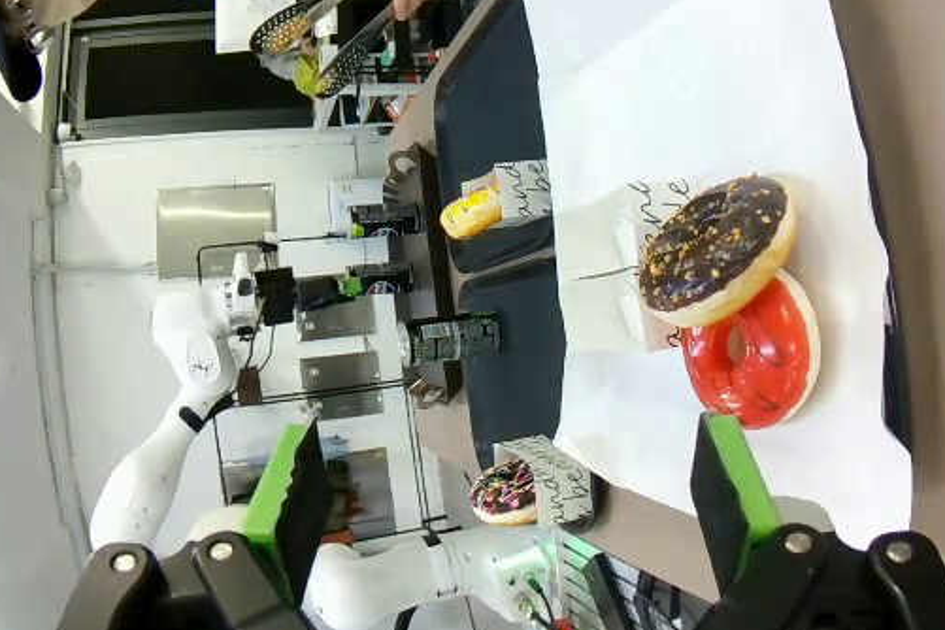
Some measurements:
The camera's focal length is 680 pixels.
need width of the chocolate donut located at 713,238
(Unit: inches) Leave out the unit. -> 3.6
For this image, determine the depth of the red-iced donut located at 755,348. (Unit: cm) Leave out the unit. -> 32.6
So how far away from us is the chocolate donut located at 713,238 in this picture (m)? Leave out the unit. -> 0.321
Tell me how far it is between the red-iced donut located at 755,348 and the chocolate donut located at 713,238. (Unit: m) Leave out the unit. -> 0.061
